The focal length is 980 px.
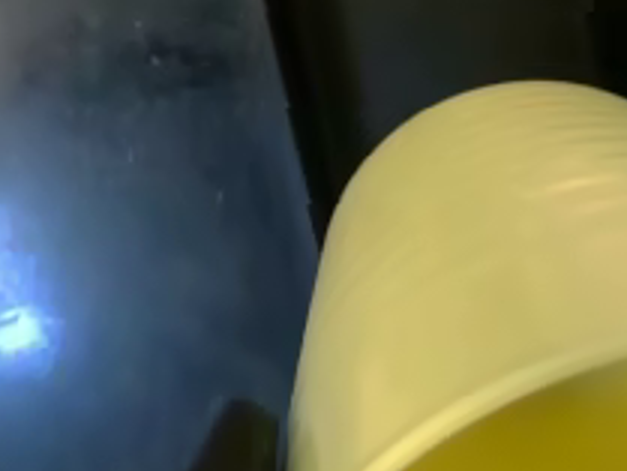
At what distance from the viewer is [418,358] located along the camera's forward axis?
0.075 metres

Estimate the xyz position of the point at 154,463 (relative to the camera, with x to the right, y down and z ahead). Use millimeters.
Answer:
(-41, 58, 249)

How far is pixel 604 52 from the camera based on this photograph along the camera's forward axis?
0.232 metres

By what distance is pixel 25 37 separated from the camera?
8.60 inches

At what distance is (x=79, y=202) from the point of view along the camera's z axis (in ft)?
0.753

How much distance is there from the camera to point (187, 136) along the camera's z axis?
0.748 feet

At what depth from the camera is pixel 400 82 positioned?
22.9 cm

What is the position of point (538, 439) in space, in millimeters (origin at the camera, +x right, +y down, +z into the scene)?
(29, 26, 131)

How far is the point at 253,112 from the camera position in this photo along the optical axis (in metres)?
0.229

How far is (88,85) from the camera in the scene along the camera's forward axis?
22.3cm

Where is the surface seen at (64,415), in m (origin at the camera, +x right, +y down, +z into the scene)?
(-0.063, 0.045, 0.243)

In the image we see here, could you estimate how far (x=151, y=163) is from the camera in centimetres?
22.9
